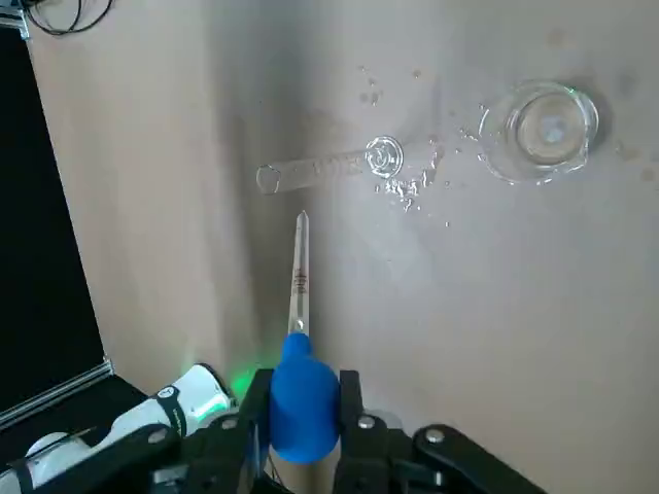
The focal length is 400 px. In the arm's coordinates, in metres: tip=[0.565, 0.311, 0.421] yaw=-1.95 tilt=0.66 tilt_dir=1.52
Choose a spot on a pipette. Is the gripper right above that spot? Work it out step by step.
Pipette: at (302, 397)
Spot straight below the gripper: (532, 205)
Error right in the picture ≈ 0.013 m (measured parallel to the ground, though from here the point appears left of the landing spot)
Error up in the picture ≈ 0.014 m (measured parallel to the ground, though from here the point appears below the landing spot)
Picture right, in the arm's axes = (cos(yaw), sin(yaw)) = (cos(-1.95), sin(-1.95)) = (-0.370, -0.929)
Picture up, in the arm's axes = (-sin(yaw), cos(yaw)) = (0.929, -0.370)
Move = error right × picture right + error up × picture up = 0.013 × (-0.370, -0.929) + 0.014 × (0.929, -0.370) = (0.008, -0.017) m
New position = tip + move = (0.565, 0.311) + (0.008, -0.017) = (0.573, 0.294) m
Distance to move = √(0.008² + (-0.017)²) = 0.019 m
Lined up (within 0.02 m)? 0.019 < 0.02, so yes
